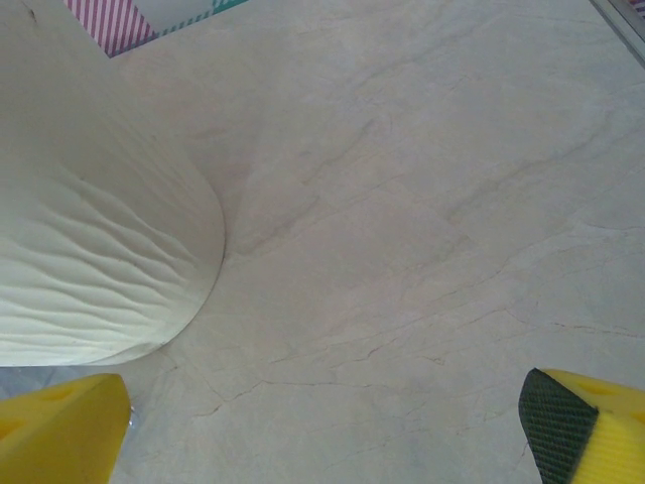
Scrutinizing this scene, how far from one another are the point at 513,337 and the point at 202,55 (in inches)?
18.08

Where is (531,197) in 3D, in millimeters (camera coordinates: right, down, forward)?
(181, -39, 332)

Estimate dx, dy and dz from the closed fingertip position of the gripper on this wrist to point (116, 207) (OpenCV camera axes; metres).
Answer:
(-0.119, -0.056, 0.138)

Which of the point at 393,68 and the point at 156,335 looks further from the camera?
the point at 393,68

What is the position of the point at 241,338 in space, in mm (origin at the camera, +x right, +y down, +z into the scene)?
(-67, 83, 347)

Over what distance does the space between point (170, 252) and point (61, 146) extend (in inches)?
4.63

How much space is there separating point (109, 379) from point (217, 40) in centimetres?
49.7

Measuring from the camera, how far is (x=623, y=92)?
346 mm

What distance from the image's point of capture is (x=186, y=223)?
308 millimetres

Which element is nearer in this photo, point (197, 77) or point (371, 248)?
point (371, 248)

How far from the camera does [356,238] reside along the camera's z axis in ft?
1.165

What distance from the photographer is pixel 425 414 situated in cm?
29.3

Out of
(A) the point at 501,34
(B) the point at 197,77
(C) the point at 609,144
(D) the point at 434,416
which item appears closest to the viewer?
(D) the point at 434,416

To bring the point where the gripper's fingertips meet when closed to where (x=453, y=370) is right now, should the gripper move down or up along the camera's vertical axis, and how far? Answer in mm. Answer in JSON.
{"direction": "down", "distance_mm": 62}

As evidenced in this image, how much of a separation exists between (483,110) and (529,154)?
0.203 feet

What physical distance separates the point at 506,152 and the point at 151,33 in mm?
471

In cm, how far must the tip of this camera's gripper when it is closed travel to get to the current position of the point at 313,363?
24.1

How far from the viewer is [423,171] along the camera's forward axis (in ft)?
1.190

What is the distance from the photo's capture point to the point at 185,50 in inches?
19.46

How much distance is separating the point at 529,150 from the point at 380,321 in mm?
200

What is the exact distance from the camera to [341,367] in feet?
1.047

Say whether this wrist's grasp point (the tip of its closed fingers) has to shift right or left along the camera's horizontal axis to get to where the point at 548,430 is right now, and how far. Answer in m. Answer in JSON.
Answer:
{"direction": "right", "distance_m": 0.047}

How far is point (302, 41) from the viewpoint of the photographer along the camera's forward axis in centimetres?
45.5

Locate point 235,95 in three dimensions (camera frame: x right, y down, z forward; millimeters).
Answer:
(-94, -169, 450)

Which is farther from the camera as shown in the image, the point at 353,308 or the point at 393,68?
the point at 393,68

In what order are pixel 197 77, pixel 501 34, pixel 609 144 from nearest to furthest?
pixel 609 144, pixel 501 34, pixel 197 77

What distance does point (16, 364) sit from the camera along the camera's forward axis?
0.266m
